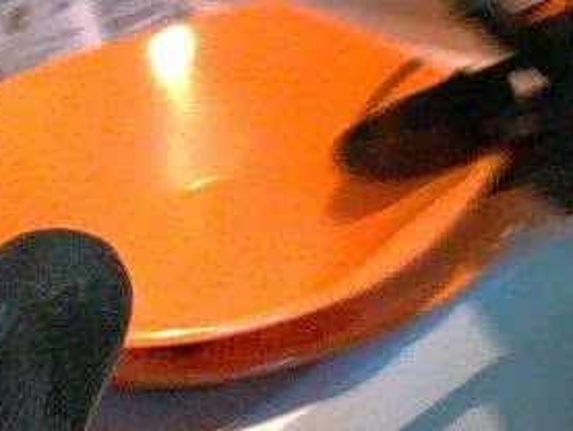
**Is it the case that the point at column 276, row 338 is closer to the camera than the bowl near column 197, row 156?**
Yep

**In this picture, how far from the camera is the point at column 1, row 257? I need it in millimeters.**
Around 83 mm

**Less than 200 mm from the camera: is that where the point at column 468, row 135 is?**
Nope

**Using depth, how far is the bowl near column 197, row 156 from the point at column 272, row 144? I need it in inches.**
Around 1.3 in

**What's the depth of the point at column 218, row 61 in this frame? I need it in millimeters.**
Around 377 mm

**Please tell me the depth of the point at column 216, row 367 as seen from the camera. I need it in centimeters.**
Around 22.6 cm

